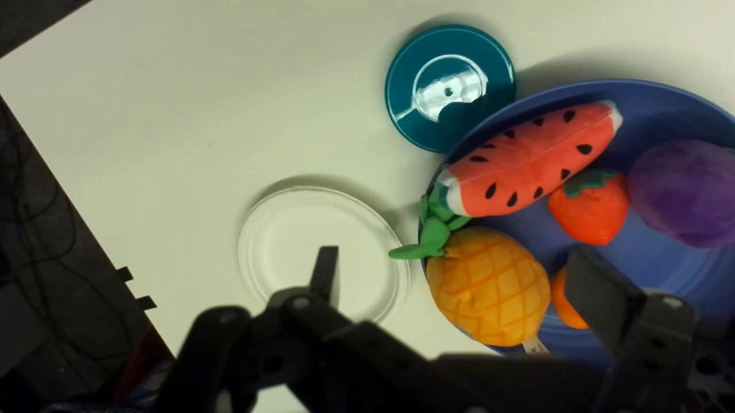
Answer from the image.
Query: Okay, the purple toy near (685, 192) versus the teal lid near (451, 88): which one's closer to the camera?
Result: The purple toy.
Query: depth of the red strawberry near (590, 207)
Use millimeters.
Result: 292 millimeters.
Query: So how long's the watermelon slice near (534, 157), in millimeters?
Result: 131 millimeters.
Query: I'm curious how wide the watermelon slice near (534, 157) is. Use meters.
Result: 0.053 meters.
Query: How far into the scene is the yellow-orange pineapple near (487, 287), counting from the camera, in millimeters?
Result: 301 millimeters.
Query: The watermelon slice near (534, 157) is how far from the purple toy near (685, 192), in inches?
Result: 3.5 inches.
